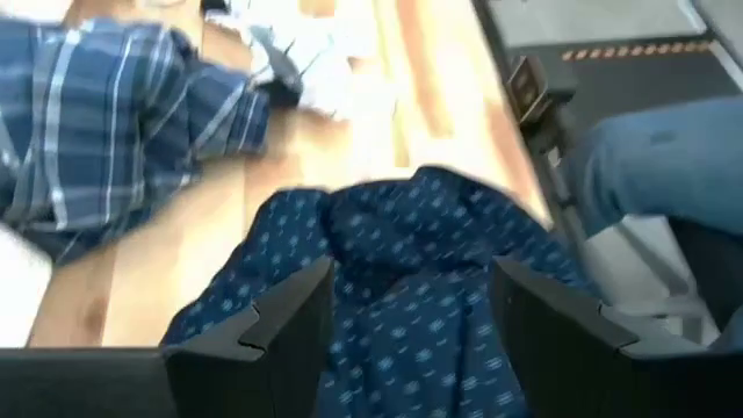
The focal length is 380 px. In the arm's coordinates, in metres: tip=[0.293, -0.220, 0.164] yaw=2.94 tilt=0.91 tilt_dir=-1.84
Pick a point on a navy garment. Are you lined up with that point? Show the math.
Navy garment: at (405, 267)
Where the gripper would land if lowered vertically: (382, 344)
Gap right in the image ≈ 0.016 m
Gap up in the image ≈ 0.050 m
Image right, in the arm's axes = (cos(yaw), sin(yaw)) = (cos(2.94), sin(2.94)) = (-0.980, 0.200)
Image up, in the arm's axes = (-sin(yaw), cos(yaw)) = (-0.200, -0.980)
Move = gap right · image right + gap up · image up = 0.016 · (-0.980, 0.200) + 0.050 · (-0.200, -0.980) = (-0.026, -0.046) m
Goal = tip + move = (0.293, -0.220) + (-0.026, -0.046) = (0.267, -0.266) m
Distance to move = √((-0.026)² + (-0.046)²) = 0.053 m
Lined up (within 0.02 m)? 0.053 ≥ 0.02, so no
